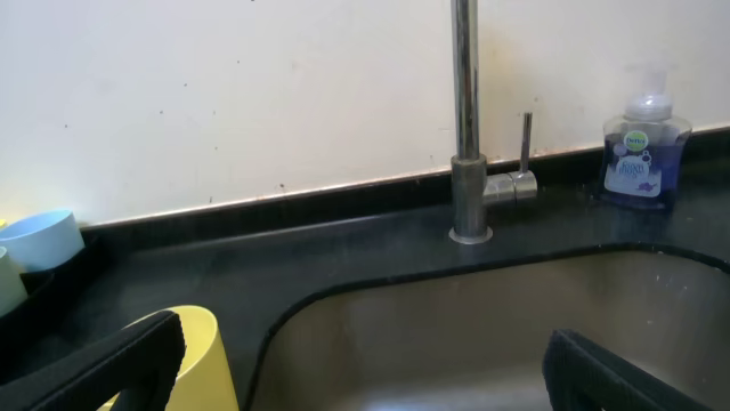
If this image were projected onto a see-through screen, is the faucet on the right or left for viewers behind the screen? left
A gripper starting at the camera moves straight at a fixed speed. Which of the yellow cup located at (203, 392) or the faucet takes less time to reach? the yellow cup
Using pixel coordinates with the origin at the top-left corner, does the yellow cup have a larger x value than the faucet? no
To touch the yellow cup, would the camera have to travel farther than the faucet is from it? no
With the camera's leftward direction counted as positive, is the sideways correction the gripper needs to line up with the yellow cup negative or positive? positive
